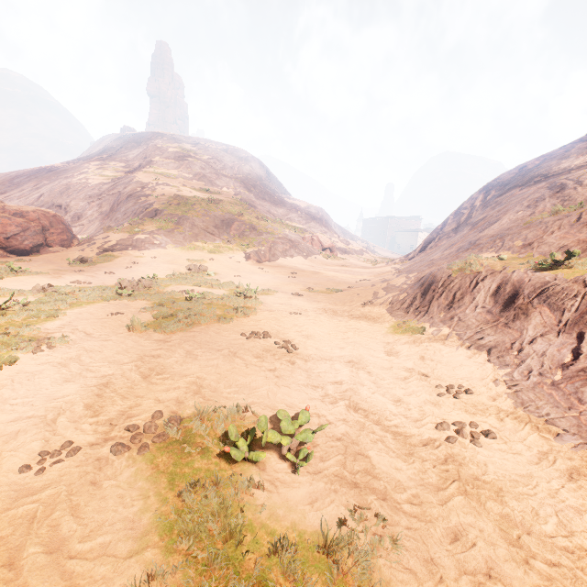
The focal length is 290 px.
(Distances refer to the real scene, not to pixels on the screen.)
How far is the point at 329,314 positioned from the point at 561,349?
6793mm

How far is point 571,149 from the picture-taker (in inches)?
961

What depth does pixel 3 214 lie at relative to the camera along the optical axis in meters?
18.9

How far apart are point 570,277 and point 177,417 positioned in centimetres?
874

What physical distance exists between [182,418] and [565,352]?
6865 mm

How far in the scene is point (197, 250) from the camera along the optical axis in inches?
960

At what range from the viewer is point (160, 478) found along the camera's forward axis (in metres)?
3.29

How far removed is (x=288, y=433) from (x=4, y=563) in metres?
2.72

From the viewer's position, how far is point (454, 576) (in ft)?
8.27

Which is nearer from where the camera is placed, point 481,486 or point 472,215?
point 481,486

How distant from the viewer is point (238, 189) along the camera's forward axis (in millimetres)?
55375

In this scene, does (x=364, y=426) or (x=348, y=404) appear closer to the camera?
(x=364, y=426)

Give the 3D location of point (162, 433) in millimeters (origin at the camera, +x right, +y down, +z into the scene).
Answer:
(-1753, 1876, 3938)

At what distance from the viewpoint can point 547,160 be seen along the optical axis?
25.3m

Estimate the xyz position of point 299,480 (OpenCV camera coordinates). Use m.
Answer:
(0.07, 2.16, 3.40)

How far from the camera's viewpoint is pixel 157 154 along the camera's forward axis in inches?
2255

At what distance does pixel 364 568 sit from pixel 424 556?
2.10 ft

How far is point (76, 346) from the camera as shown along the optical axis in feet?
21.6

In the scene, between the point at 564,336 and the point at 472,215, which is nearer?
the point at 564,336

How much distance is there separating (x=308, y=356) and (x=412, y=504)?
404 centimetres

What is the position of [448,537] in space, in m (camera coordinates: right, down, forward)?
(1.52, 2.40, 2.89)

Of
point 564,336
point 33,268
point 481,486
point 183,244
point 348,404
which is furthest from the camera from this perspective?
point 183,244

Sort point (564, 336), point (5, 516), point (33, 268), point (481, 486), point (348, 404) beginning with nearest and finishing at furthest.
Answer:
1. point (5, 516)
2. point (481, 486)
3. point (348, 404)
4. point (564, 336)
5. point (33, 268)
